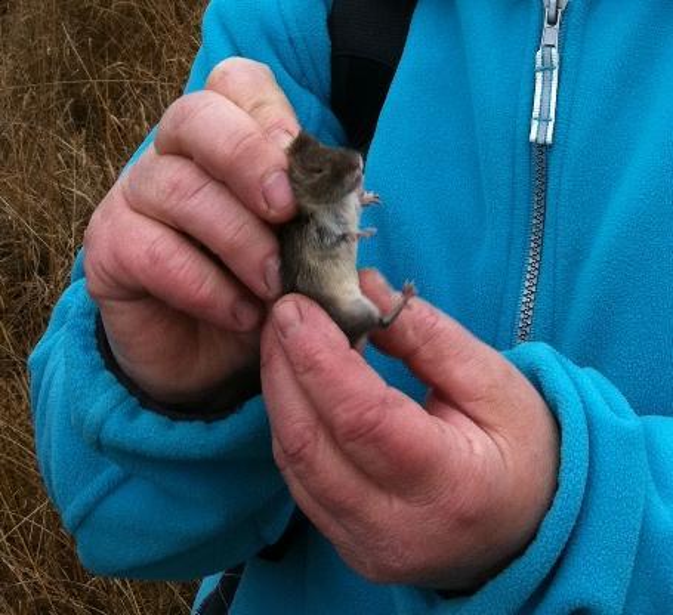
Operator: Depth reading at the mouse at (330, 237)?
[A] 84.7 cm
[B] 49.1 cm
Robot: [B] 49.1 cm
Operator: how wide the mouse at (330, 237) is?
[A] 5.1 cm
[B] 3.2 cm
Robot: [B] 3.2 cm
